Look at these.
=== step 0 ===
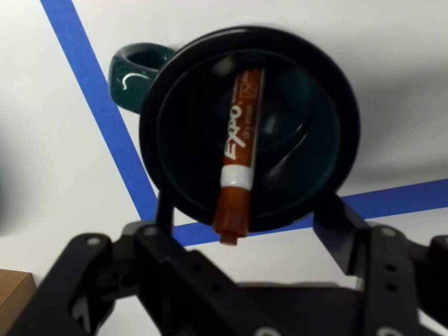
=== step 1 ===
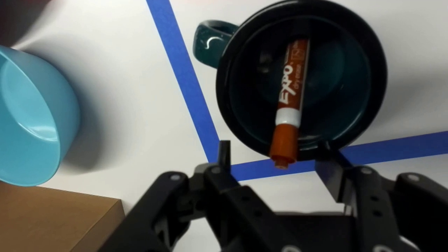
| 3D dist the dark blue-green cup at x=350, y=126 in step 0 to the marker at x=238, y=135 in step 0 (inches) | 2 |
